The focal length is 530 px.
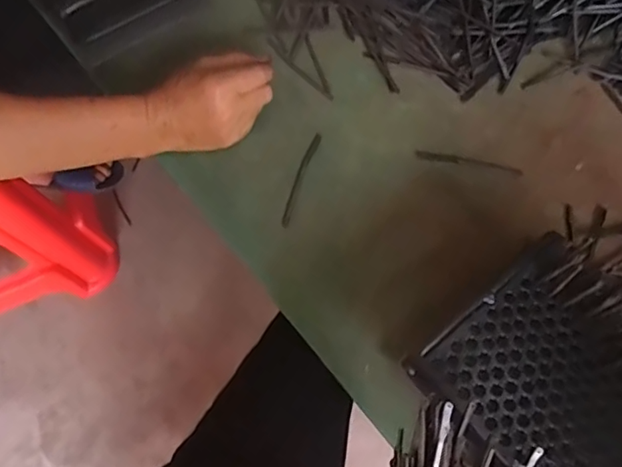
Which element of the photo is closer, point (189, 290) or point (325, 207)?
point (325, 207)

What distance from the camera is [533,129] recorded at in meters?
0.502

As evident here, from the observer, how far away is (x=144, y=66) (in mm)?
530

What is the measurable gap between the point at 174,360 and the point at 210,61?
71.0cm

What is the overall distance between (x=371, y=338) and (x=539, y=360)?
0.439 ft

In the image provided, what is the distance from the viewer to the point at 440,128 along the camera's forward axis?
0.504m

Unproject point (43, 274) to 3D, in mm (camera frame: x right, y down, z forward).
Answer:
(-483, 74, 960)

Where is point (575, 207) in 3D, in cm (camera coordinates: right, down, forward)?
(23.3, -2.3, 46.9)

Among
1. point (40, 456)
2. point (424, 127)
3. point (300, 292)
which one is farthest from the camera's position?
point (40, 456)

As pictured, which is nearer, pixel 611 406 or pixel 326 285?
pixel 611 406

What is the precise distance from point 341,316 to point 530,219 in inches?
7.33

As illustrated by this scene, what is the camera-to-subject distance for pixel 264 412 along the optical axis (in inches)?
19.71

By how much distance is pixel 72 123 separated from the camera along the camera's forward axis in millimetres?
431

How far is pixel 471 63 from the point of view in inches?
20.57

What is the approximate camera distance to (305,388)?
1.665ft

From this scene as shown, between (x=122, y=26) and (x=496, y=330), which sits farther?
(x=122, y=26)

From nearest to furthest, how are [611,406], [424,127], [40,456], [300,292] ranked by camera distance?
[611,406], [300,292], [424,127], [40,456]

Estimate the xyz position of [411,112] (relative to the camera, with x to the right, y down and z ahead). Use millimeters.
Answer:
(97, -116, 510)

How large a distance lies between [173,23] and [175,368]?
2.261 ft

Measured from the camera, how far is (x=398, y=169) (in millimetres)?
488

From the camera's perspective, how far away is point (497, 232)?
1.509 feet

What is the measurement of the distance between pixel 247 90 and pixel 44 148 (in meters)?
0.171

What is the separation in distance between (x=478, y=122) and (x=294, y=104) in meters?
0.177
